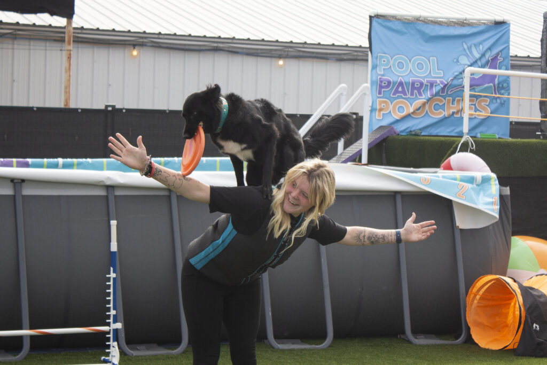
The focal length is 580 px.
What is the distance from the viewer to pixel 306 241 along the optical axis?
4.73 meters

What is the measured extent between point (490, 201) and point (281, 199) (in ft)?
10.1

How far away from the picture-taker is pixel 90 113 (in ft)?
25.5

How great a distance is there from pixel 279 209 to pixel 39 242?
243 centimetres

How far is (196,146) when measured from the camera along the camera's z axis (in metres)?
2.90

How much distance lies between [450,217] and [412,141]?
92.4 inches

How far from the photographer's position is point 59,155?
25.8 feet

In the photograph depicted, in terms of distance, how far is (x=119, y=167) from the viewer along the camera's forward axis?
227 inches

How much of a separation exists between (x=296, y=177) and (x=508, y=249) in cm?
352

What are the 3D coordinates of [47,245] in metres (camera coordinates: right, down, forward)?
(-1.66, 0.46, 4.22)

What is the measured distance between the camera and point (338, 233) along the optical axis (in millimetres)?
2932

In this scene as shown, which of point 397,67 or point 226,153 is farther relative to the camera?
point 397,67

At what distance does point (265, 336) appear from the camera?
4.71 meters

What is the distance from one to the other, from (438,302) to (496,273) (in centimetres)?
62

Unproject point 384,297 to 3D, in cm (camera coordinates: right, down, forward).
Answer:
(95, 98, 491)

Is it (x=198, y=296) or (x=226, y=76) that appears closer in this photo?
(x=198, y=296)

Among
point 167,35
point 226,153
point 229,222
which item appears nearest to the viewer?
point 229,222

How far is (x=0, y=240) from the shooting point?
412cm

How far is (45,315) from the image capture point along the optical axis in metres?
4.18

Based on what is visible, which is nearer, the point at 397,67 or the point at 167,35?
the point at 397,67

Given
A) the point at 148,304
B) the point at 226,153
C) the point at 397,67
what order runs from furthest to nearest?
the point at 397,67 > the point at 148,304 > the point at 226,153

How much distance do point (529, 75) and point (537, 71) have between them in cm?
694

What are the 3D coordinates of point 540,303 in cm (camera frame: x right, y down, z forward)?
(212, 96, 456)
